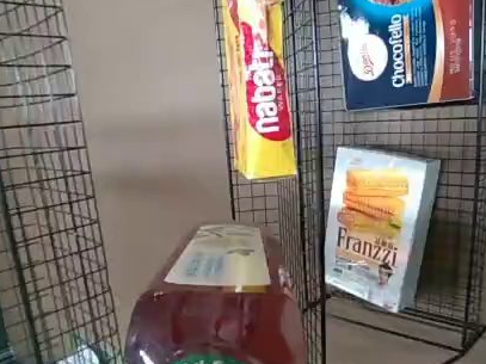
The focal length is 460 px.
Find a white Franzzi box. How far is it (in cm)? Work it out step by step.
Position in the image: (381, 226)
Edges: (366, 301), (389, 152)
Size in the image = √((389 − 366)² + (301 − 152)²) = 151 px
Real size ≈ 15.8 cm
Depth = focal length × real size ÷ size in the image = 460 × 15.8 ÷ 151 = 48.1 cm
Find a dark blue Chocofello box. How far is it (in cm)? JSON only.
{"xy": [408, 28], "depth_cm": 38.9}
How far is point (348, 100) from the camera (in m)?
0.456
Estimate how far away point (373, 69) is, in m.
0.423
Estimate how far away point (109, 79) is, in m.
0.816
